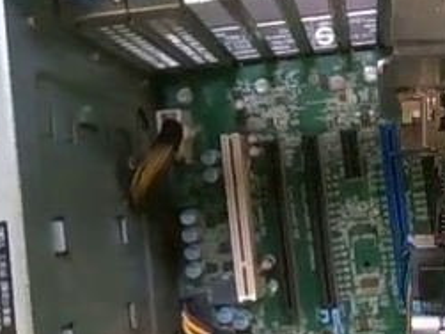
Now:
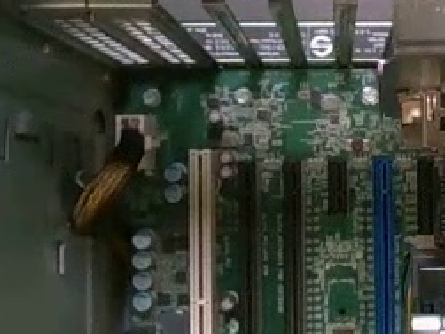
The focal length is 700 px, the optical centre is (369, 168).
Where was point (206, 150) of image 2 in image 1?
[235, 134]
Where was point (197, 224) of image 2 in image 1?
[234, 198]
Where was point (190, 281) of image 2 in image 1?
[232, 247]
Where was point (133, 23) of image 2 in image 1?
[165, 25]
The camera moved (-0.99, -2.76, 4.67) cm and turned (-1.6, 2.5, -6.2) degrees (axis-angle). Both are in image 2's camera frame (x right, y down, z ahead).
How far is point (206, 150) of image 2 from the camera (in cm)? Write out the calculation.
Same point in image 1: (235, 134)
Lens distortion: small
Without the rotation = (235, 134) rotated by (1.6, -2.5, 6.2) degrees = (208, 98)
Disparity in y = 98 - 150 = -52 px
Pixels from centre = 98 - 168 = -70 px
Depth = (focal length * move down - pixels from centre * move ahead) / disparity = (700 * (-2.76) - (-70) * 4.67) / (-52) = (-1932 - (-326.9)) / (-52) = -1605.1 / (-52) = 30.9 cm
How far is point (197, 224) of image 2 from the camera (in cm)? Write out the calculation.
Same point in image 1: (234, 198)
Lens distortion: small
Without the rotation = (234, 198) rotated by (1.6, -2.5, 6.2) degrees = (201, 162)
Disparity in y = 162 - 224 = -62 px
Pixels from centre = 162 - 168 = -6 px
Depth = (focal length * move down - pixels from centre * move ahead) / disparity = (700 * (-2.76) - (-6) * 4.67) / (-62) = (-1932 - (-28.02)) / (-62) = -1903.98 / (-62) = 30.7 cm
